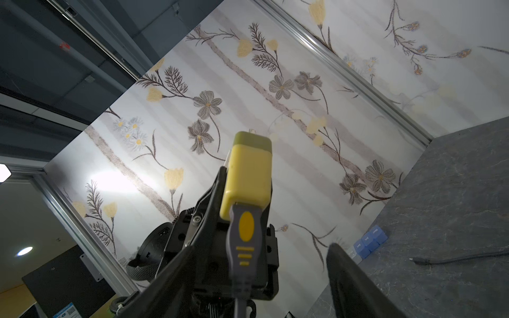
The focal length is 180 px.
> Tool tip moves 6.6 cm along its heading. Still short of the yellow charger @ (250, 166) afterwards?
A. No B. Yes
A
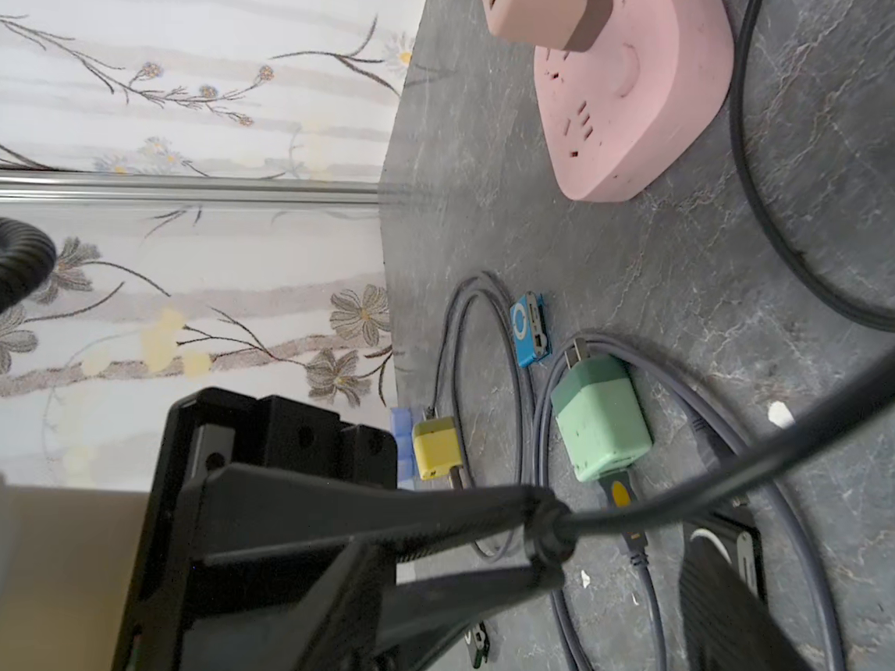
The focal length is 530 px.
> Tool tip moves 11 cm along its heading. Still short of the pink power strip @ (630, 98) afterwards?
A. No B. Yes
B
